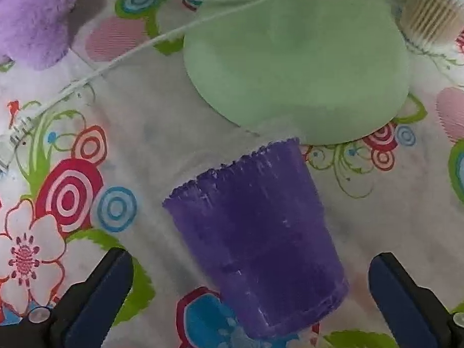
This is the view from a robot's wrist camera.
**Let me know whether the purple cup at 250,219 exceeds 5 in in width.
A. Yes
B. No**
B

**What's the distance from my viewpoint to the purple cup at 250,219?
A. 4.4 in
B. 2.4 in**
A

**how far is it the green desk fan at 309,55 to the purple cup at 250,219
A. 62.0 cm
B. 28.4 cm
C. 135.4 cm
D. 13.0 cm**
D

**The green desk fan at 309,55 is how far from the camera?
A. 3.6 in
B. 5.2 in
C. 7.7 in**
C

